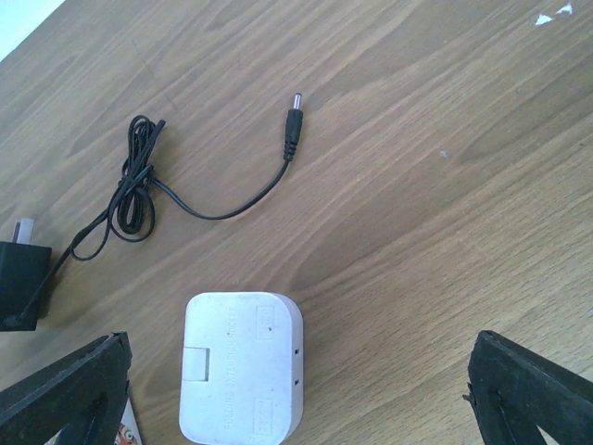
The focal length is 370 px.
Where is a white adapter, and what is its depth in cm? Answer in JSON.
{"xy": [242, 375], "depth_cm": 15.6}
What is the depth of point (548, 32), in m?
0.162
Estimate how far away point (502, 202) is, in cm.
15.4
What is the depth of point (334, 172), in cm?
18.0
